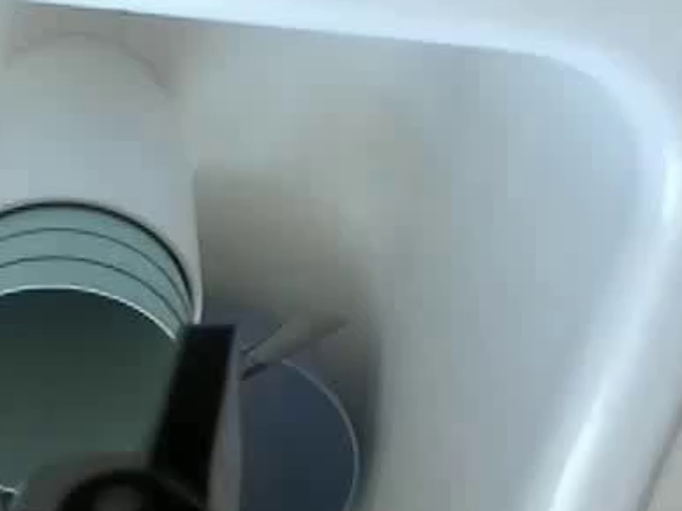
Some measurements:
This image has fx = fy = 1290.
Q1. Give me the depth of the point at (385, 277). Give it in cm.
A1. 60.0 centimetres

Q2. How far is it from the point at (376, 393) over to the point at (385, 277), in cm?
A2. 6.1 centimetres

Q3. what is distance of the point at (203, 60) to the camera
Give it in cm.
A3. 54.6 centimetres

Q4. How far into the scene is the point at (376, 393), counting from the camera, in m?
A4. 0.624 metres

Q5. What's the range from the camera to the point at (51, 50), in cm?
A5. 52.6 centimetres

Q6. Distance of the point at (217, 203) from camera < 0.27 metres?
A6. No

